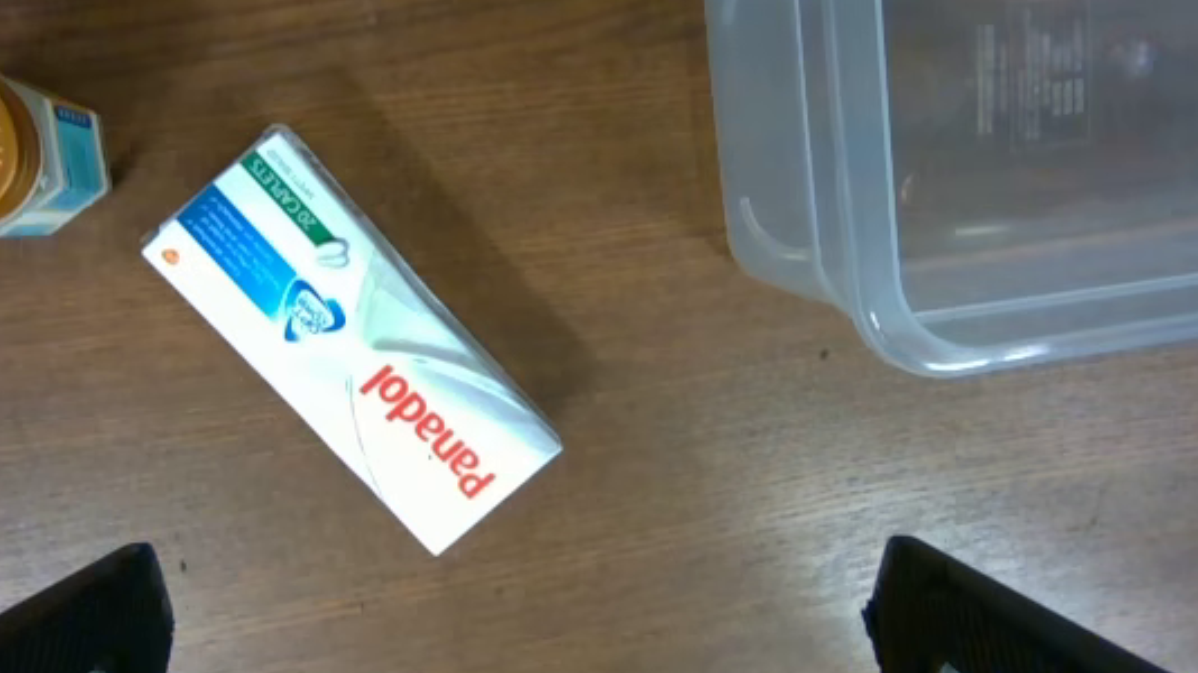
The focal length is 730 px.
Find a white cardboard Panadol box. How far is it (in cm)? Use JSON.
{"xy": [272, 254], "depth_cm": 19.6}
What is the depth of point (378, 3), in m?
0.22
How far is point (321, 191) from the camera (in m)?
0.20
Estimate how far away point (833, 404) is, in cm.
25.2
